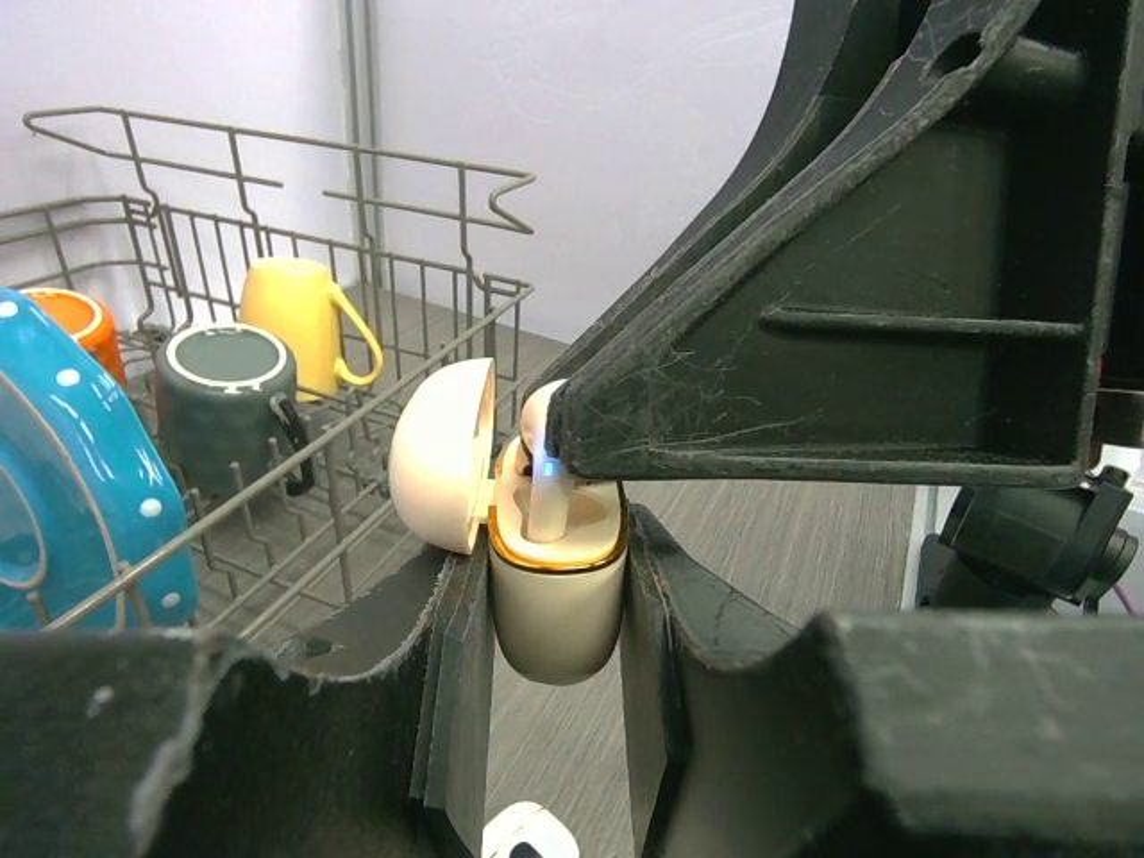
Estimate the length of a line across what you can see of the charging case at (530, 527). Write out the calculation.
Actual size ≈ 5.1 cm
Endpoints: (422, 384), (615, 641)
Size in pixels = √((615 − 422)² + (641 − 384)²) = 321 px
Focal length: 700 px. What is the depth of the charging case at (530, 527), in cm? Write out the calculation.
Depth = focal length × actual size / size in pixels = 700 × 5.1 / 321 = 11.1 cm
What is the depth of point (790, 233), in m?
0.098
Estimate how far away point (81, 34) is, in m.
0.582
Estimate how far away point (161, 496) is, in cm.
27.8
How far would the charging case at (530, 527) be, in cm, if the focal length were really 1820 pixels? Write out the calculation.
Depth = focal length × actual size / size in pixels = 1820 × 5.1 / 321 = 28.9 cm
